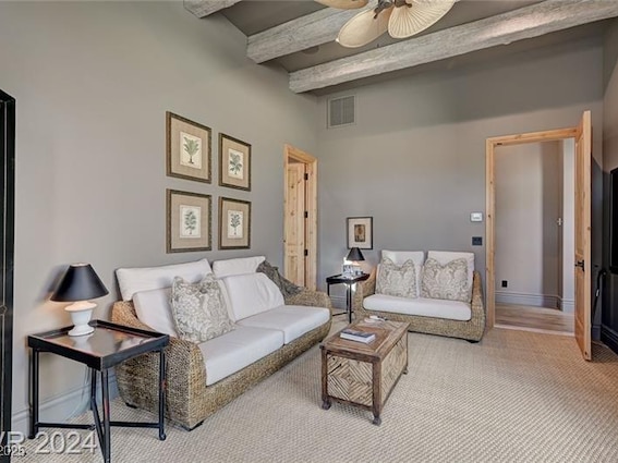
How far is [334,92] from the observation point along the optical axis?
5.03 meters

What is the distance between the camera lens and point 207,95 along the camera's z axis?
3.24 meters

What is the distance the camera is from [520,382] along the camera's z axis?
253cm

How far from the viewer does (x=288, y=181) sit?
507 cm

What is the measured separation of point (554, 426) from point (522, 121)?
134 inches

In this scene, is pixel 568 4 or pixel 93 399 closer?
pixel 93 399

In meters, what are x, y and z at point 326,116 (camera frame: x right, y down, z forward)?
(0.28, -1.81, 5.13)

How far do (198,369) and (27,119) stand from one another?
178 cm

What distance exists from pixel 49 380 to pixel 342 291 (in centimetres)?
369

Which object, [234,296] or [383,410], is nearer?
[383,410]

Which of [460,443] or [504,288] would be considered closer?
[460,443]

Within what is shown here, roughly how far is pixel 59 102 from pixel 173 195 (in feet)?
3.29

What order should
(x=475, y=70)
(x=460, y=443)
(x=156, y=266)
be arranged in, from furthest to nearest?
1. (x=475, y=70)
2. (x=156, y=266)
3. (x=460, y=443)

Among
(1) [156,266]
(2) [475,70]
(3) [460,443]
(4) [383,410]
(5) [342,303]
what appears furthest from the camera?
(5) [342,303]

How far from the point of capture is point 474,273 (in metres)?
3.95

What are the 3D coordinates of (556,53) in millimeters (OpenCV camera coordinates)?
(2876, -2063, 3758)

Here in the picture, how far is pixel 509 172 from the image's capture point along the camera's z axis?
17.2 ft

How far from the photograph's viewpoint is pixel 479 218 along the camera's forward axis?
414 centimetres

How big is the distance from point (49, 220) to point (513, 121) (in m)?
4.74

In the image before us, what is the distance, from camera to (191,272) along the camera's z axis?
2784mm

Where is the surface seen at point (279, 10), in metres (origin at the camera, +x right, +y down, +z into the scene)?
(-0.29, -2.23, 3.31)

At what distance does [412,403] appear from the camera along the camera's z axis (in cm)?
225

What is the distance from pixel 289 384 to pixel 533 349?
8.24 ft
